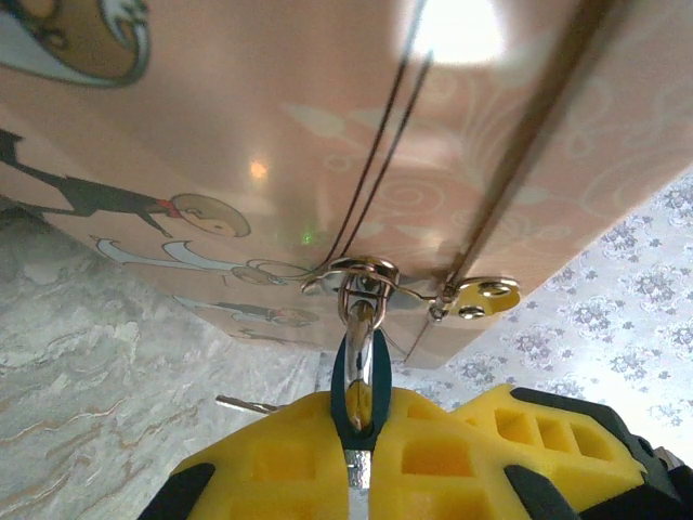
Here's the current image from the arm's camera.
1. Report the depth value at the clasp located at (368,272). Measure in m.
approx. 0.077 metres
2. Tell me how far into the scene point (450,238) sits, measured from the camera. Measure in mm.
approx. 65 millimetres
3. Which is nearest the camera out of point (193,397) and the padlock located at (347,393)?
the padlock located at (347,393)
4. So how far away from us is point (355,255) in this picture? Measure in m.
approx. 0.075 metres
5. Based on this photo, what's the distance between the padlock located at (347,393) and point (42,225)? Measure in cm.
approx. 8.3 centimetres
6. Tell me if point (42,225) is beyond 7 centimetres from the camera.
yes
